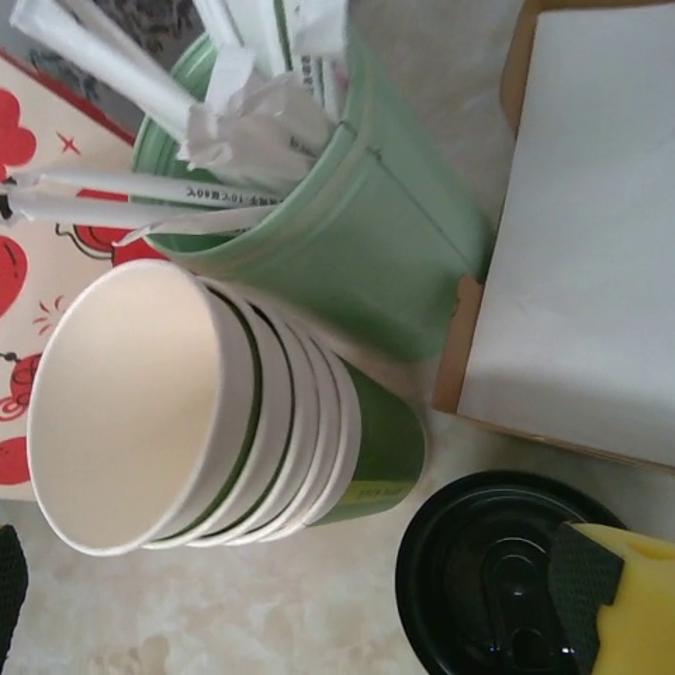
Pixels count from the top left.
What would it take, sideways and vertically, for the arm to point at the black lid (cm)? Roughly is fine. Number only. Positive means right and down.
[8, 12]
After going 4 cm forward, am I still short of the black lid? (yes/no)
yes
